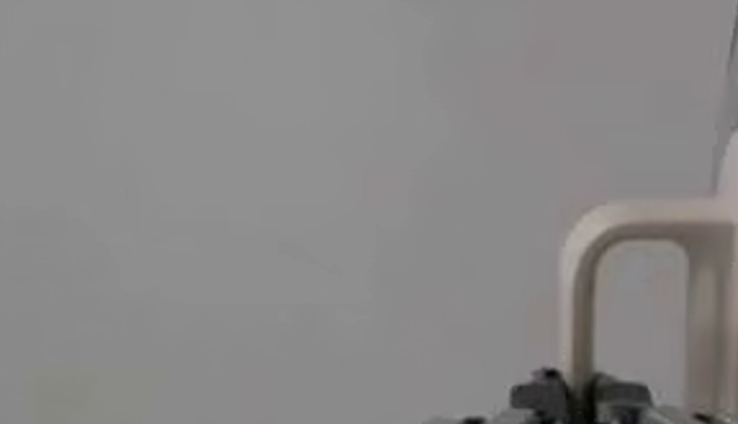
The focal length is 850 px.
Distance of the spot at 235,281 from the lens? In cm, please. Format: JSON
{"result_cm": 63.6}
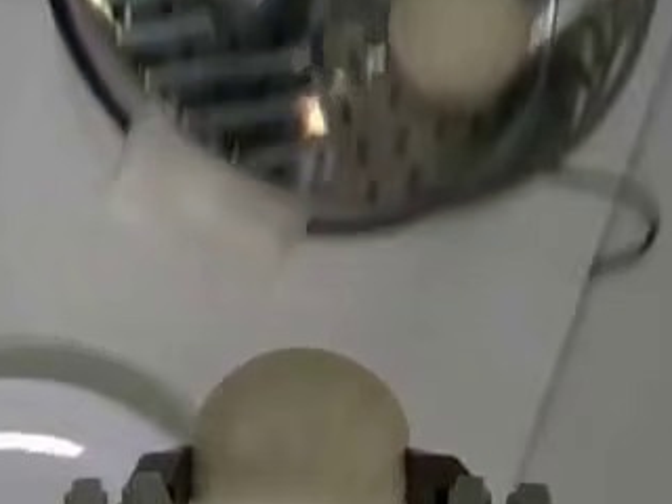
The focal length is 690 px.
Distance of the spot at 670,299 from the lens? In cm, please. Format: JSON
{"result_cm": 58.9}
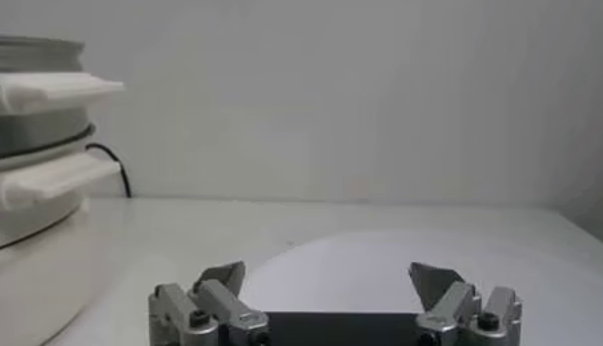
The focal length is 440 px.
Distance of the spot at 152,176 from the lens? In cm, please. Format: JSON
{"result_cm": 66.2}
